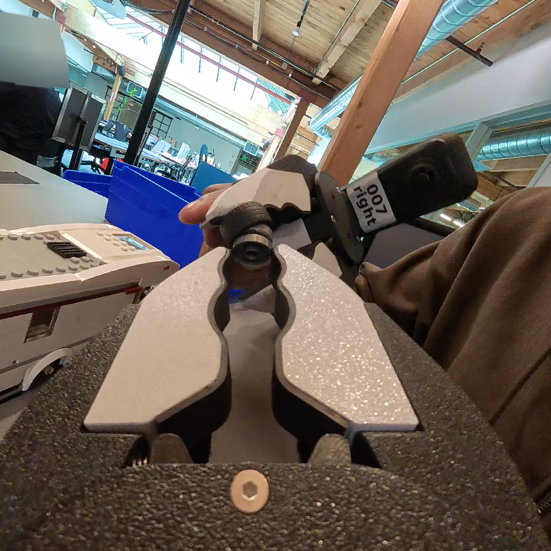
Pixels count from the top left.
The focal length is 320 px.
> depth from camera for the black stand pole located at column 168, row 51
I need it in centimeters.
Depth: 140.5 cm.
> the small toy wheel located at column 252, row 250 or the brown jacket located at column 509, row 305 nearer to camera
Looks like the small toy wheel.
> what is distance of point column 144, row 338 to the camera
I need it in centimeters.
It's 8.0 cm away.
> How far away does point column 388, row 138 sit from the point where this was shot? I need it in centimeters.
448.1 cm from the camera.
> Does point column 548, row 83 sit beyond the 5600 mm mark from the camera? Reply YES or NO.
NO
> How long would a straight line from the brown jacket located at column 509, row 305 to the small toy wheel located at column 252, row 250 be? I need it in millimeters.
My estimate is 294 mm.
